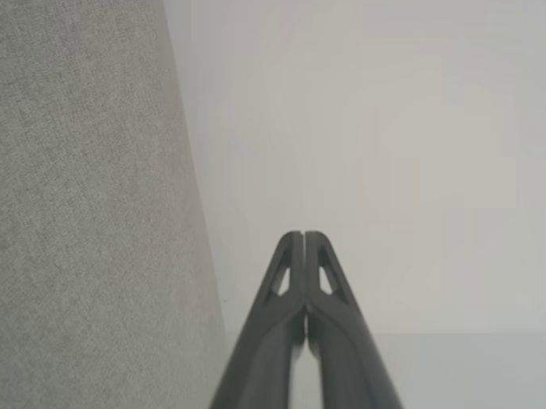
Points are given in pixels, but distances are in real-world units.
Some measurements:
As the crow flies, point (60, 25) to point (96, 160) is 71 mm.
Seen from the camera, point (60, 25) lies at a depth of 195 mm.
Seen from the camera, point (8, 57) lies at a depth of 167 mm.
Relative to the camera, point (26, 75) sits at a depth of 176 mm.
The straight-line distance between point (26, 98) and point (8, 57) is 18 mm.
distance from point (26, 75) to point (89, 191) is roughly 67 mm
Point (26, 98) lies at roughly 177 mm from the camera.
